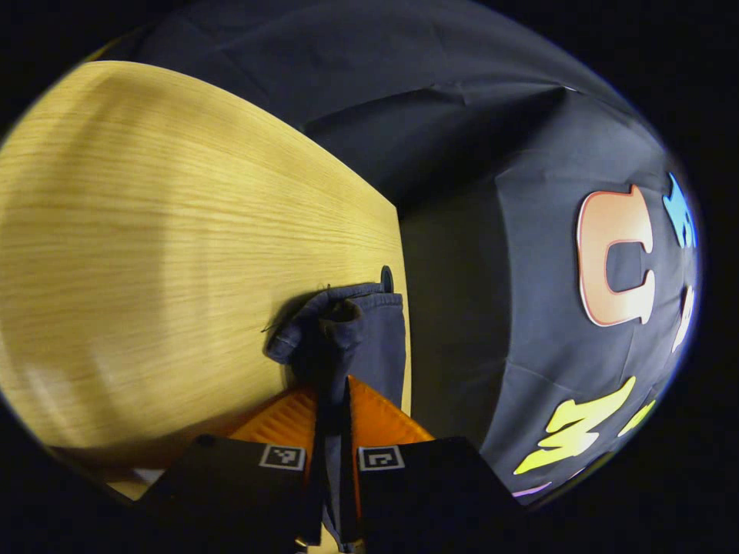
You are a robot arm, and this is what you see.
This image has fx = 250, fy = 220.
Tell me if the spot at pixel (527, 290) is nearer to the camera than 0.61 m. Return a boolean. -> True
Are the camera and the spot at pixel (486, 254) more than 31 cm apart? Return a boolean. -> True
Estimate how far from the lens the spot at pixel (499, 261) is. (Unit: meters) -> 0.379 m
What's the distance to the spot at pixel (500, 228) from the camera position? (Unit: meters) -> 0.372 m
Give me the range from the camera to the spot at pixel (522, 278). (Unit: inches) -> 14.3 in
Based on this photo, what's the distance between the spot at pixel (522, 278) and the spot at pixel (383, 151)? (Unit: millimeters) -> 377 mm
